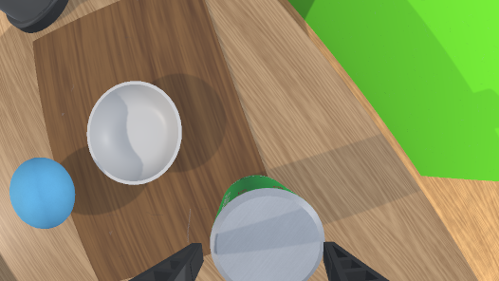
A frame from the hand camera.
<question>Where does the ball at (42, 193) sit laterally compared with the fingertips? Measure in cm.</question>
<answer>left: 18.7</answer>
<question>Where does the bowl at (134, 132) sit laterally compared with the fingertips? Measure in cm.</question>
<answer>left: 12.7</answer>
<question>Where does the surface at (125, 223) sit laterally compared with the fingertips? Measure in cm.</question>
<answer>left: 13.9</answer>
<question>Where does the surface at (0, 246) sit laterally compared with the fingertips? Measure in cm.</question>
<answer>left: 31.4</answer>
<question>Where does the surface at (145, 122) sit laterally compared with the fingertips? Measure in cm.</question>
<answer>left: 11.6</answer>
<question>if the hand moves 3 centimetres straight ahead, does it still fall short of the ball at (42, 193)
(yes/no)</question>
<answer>yes</answer>
